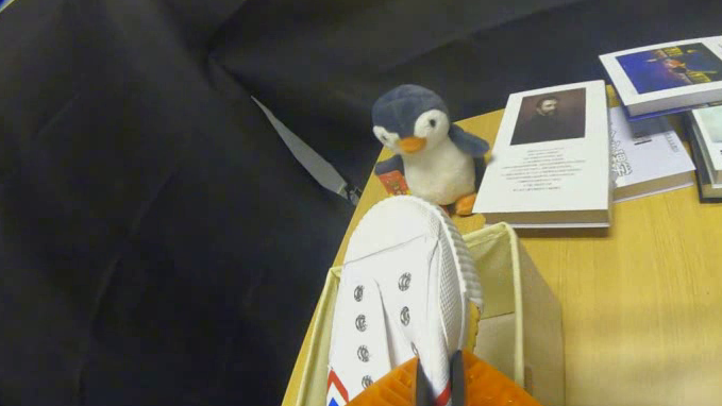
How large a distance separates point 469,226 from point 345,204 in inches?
28.09

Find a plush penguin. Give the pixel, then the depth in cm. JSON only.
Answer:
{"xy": [427, 146], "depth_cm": 45.9}

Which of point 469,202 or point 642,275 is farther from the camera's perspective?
point 469,202

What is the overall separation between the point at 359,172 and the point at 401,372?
1054mm

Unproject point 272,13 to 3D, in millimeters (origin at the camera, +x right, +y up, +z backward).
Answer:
(-242, 520, -711)

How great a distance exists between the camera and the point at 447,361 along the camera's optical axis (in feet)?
0.40

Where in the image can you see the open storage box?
(532,315)

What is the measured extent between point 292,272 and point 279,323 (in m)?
0.17

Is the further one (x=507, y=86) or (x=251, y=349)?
(x=251, y=349)

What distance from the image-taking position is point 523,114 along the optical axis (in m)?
0.49

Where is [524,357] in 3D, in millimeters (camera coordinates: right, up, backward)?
(96, -109, -176)

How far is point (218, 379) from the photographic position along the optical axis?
2.400 feet

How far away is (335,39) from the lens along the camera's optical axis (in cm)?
73.9

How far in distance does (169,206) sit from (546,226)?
789 millimetres

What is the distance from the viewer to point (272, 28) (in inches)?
29.49

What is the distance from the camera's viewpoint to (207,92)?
0.84 m

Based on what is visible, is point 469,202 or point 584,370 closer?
point 584,370

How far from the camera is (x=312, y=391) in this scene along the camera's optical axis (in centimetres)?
27.0

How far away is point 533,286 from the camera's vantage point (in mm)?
235

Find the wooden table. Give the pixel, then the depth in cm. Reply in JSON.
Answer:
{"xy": [685, 336], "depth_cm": 20.0}
